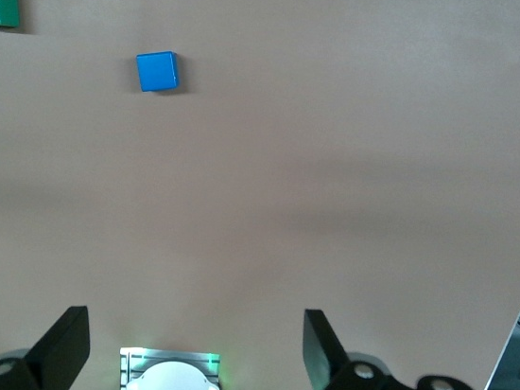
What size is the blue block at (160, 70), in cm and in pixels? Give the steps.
True size ≈ 5.4 cm
Edge pixels: (139, 73), (177, 69)
Apparent size = √((177 − 139)² + (73 − 69)²) = 38 px
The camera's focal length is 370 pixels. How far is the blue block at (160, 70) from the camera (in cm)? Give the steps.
Distance from the camera = focal length × true size / apparent size = 370 × 5.4 / 38 = 52.6 cm
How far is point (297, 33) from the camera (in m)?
0.54
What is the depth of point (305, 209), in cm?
63.0
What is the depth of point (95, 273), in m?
0.66
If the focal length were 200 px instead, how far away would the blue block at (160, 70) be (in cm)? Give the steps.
Distance from the camera = focal length × true size / apparent size = 200 × 5.4 / 38 = 28.4 cm
